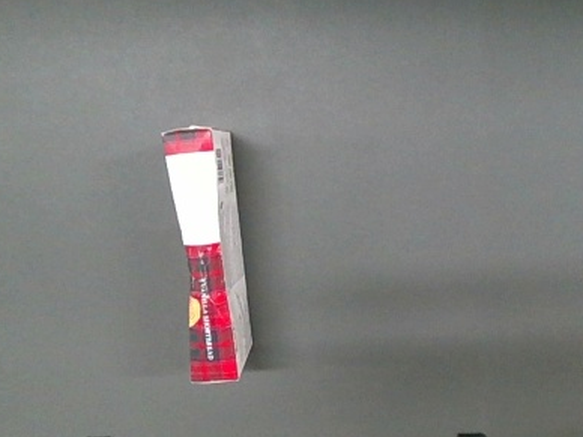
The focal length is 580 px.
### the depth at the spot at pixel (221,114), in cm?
About 52.1 cm

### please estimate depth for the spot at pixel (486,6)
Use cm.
About 49.5 cm

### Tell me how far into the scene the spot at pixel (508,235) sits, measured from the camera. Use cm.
About 52.1 cm

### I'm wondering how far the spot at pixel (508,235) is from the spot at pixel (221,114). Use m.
About 0.279 m

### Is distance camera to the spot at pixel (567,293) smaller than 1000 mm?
Yes

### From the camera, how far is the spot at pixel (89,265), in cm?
About 54.6 cm

